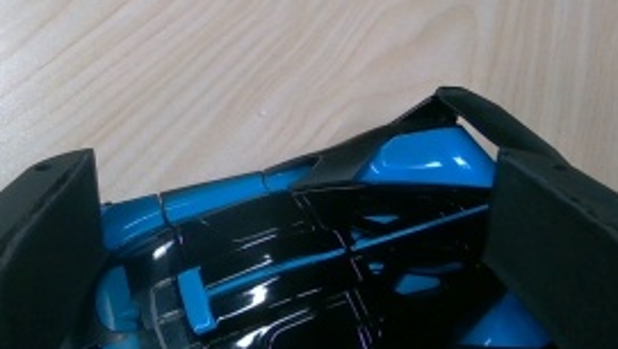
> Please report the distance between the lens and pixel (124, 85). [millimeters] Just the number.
158
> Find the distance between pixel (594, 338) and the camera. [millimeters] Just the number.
72
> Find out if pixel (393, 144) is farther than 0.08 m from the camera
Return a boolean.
True
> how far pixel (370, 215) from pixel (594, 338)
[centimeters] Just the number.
3.7
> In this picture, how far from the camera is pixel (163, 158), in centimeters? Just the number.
14.2
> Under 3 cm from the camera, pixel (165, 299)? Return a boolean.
False
